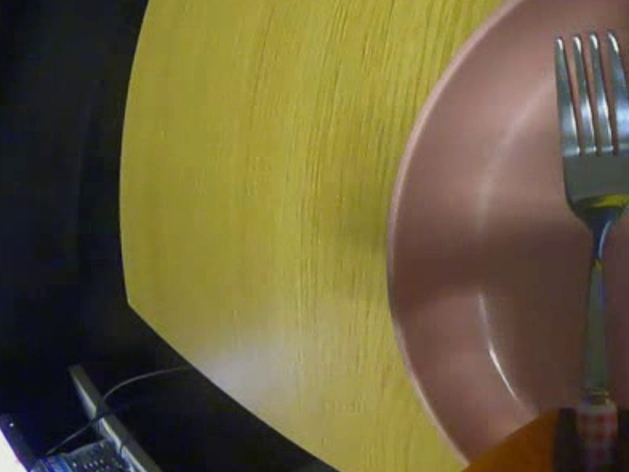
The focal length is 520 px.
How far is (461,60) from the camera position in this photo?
5.20 inches

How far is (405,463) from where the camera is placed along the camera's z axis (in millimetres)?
224

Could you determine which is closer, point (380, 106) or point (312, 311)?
point (380, 106)

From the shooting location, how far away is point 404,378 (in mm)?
211

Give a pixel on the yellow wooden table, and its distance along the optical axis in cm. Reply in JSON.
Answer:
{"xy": [335, 20], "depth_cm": 21.3}

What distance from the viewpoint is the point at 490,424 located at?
156 millimetres

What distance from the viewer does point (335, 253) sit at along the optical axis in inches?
8.94

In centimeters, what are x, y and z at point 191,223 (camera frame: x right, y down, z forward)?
(-8.1, -0.8, 33.2)

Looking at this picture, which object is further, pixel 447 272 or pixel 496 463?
pixel 447 272

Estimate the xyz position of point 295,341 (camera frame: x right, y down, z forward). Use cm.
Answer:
(-1.3, 5.8, 26.2)

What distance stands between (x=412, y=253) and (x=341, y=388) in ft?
0.38

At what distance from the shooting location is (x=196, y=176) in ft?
1.05

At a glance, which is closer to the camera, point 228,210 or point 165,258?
point 228,210

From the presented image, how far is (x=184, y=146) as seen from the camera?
329 millimetres

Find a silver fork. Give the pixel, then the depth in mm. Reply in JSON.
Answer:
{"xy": [597, 148], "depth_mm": 122}

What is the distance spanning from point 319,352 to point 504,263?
125mm

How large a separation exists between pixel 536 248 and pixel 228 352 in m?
0.23

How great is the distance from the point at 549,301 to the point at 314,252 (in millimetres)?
118

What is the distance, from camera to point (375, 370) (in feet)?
0.73
